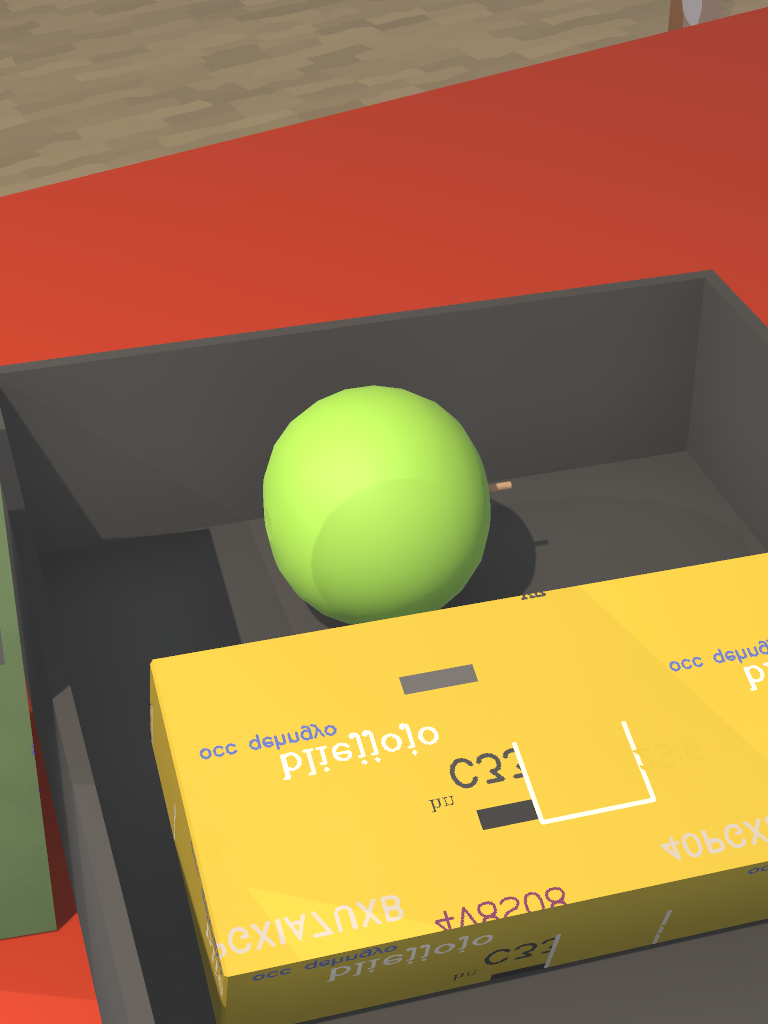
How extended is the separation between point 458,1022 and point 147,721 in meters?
0.150

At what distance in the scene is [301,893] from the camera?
0.477 meters

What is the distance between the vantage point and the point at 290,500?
23.55 inches

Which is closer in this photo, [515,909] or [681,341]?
[515,909]

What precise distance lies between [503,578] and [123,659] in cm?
13.1

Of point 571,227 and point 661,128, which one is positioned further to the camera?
point 661,128

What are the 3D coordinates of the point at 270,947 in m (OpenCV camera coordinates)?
(-0.027, 0.105, 0.467)

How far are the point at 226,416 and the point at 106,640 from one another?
88 mm

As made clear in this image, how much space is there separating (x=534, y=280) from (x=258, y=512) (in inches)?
8.67

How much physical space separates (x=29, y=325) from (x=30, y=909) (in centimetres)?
35.0

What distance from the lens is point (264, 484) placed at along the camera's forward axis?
0.621 meters

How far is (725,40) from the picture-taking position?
3.589 ft

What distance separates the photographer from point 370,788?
49.6 centimetres

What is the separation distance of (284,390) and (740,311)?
15.8 centimetres

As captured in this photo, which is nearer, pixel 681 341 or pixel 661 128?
pixel 681 341

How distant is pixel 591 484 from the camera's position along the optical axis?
2.318ft

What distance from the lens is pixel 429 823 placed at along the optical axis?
49.2 centimetres

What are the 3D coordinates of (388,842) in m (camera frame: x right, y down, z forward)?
(0.001, 0.083, 0.487)

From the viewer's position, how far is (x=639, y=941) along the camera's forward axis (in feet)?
1.691

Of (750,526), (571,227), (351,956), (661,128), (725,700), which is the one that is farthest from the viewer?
(661,128)

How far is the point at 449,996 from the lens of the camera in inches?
19.84

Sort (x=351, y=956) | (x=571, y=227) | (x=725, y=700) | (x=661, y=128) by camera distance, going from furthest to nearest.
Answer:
(x=661, y=128), (x=571, y=227), (x=725, y=700), (x=351, y=956)

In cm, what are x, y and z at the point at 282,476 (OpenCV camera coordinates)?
(-3.1, -1.1, 60.3)
